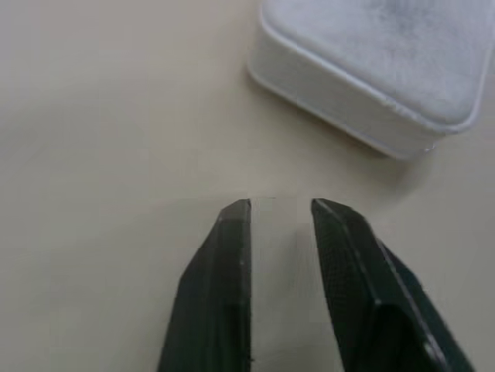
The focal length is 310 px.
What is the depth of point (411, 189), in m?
0.13
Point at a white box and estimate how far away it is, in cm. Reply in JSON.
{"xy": [392, 71], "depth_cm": 9.9}
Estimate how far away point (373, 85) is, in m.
0.10
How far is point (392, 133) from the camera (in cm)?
11.0
